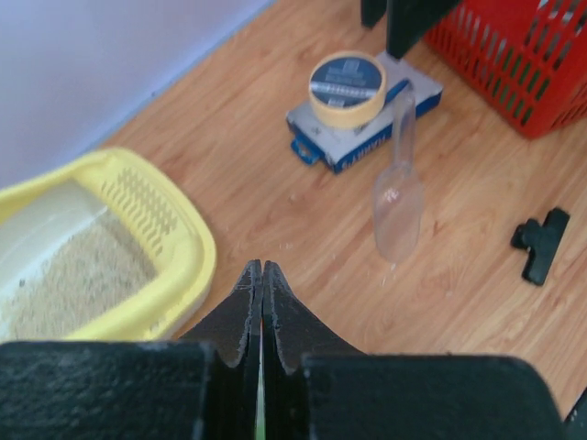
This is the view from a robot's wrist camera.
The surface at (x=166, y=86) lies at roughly 71.2cm from the camera.
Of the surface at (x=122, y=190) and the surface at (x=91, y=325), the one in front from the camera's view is the surface at (x=91, y=325).
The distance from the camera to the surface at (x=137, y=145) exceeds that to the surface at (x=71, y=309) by 14.0cm.
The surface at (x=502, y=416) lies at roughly 3.2cm from the camera.
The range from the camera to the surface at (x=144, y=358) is 3.2cm.
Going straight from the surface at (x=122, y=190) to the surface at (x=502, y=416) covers 50.3cm.
